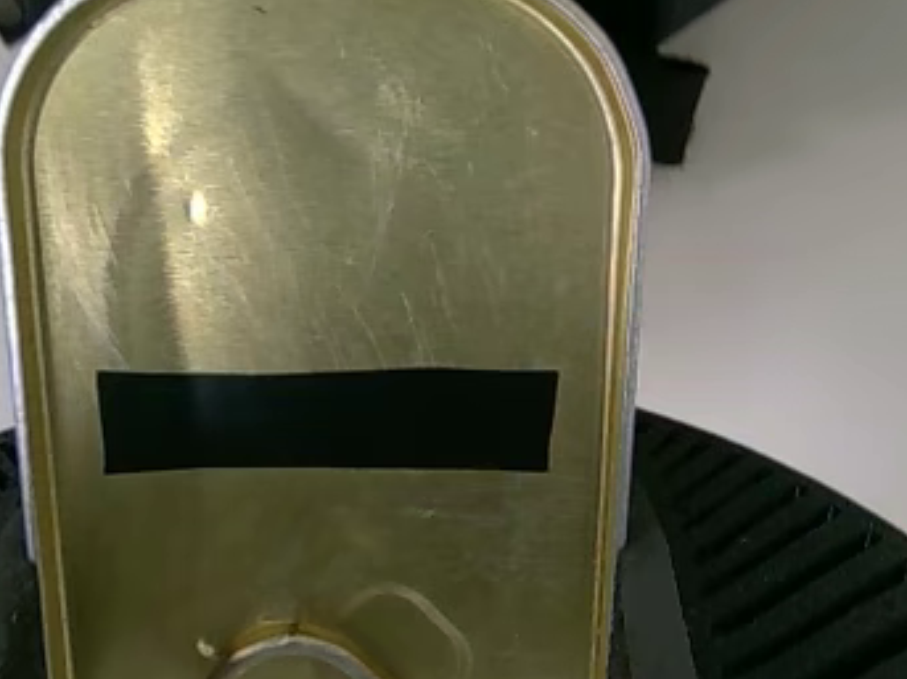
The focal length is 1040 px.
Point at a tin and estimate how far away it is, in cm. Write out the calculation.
Pixel: (318, 196)
Edge pixels: (25, 458), (625, 458)
Size in pixels = 625 − 25 = 600 px
True size ≈ 5.3 cm
Distance from the camera = focal length × true size ÷ size in pixels = 1040 × 5.3 ÷ 600 = 9.2 cm
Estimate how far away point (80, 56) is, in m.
0.09
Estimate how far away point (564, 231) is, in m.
0.09
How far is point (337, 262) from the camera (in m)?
0.09
